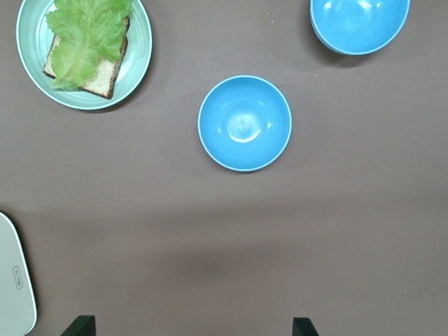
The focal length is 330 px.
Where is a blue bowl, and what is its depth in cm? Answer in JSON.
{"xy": [354, 20], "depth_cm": 48.6}
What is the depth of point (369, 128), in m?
0.52
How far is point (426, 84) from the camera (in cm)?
50.7
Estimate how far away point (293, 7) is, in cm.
49.1
